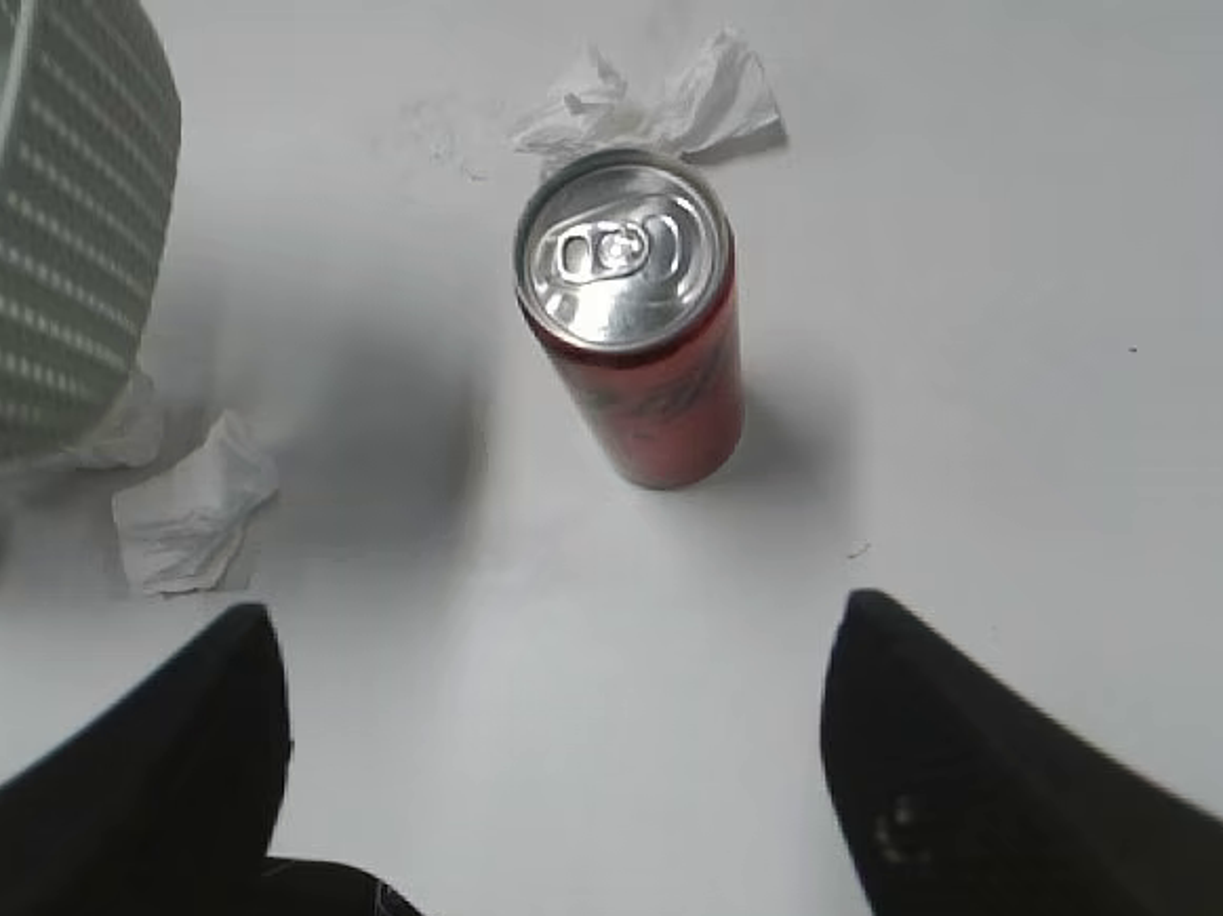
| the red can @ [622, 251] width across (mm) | 50 |
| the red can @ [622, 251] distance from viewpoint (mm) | 250 |
